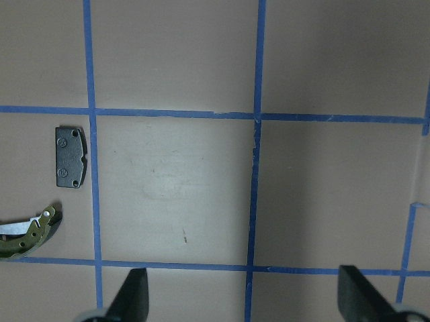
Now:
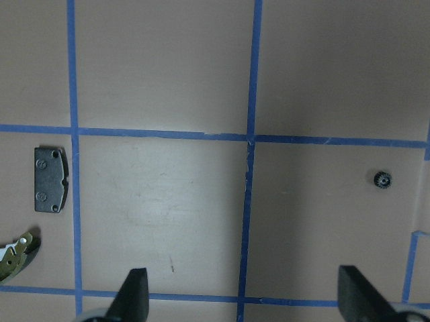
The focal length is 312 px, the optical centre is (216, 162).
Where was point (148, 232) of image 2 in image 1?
[162, 206]
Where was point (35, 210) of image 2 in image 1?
[57, 185]
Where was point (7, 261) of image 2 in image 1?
[32, 234]
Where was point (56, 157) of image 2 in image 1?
[75, 136]
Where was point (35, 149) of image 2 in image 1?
[56, 128]
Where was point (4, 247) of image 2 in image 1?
[28, 220]
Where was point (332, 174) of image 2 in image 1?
[334, 149]
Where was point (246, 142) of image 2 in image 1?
[253, 120]
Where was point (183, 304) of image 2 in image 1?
[195, 273]
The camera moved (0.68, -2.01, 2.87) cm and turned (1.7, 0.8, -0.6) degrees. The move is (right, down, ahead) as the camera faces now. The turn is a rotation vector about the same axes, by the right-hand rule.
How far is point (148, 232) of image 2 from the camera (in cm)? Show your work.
Match in image 1: (162, 206)
Lens distortion: small
With the camera's turn undone = (162, 206) rotated by (-1.7, -0.8, 0.6) degrees = (157, 215)
Parallax in y = 215 - 232 = -17 px
Pixels from centre = 215 - 162 = 53 px
Depth = (focal length × move down - pixels from centre × move ahead) / parallax = (312 × (-2.01) - 53 × 2.87) / (-17) = (-627.12 - 152.11) / (-17) = -779.23 / (-17) = 45.8 cm
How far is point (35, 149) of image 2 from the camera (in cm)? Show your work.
Match in image 1: (56, 128)
Lens distortion: small
With the camera's turn undone = (56, 128) rotated by (-1.7, -0.8, 0.6) degrees = (51, 135)
Parallax in x = 51 - 35 = 16 px
Pixels from centre = 51 - 216 = -165 px
Depth = (focal length × move right - pixels from centre × move ahead) / parallax = (312 × 0.68 - (-165) × 2.87) / 16 = (212.16 - (-473.55)) / 16 = 685.71 / 16 = 42.9 cm
